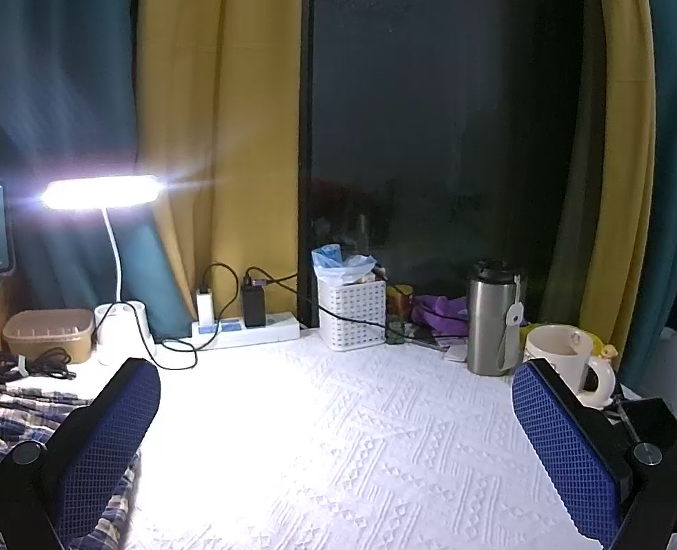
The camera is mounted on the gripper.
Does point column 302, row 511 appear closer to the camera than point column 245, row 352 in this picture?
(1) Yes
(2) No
1
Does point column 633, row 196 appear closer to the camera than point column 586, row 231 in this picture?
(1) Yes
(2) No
1
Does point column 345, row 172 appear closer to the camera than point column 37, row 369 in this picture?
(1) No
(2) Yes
1
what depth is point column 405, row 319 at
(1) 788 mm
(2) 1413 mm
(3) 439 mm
1
